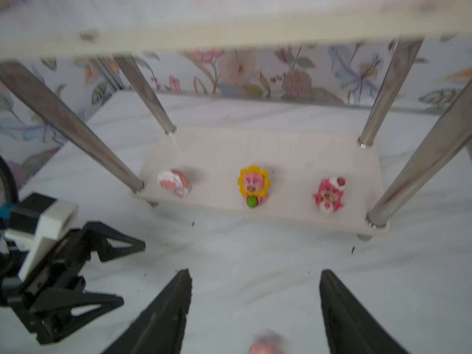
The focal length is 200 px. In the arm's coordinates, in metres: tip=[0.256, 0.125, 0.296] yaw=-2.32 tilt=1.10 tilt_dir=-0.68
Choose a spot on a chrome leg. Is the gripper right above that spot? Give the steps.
Chrome leg: at (28, 87)
Spot straight below the gripper: (275, 308)
Offset right in the image ≈ -0.257 m
Offset up in the image ≈ 0.188 m
Image right, in the arm's axes = (cos(yaw), sin(yaw)) = (cos(-2.32), sin(-2.32)) = (-0.681, -0.732)
Image up, in the arm's axes = (-sin(yaw), cos(yaw)) = (0.732, -0.681)
Move = offset right × image right + offset up × image up = -0.257 × (-0.681, -0.732) + 0.188 × (0.732, -0.681) = (0.313, 0.060) m
Target = tip + move = (0.256, 0.125) + (0.313, 0.060) = (0.569, 0.185) m
Distance to move = √(0.313² + 0.060²) = 0.319 m
Lined up (within 0.02 m)? 0.319 ≥ 0.02, so no
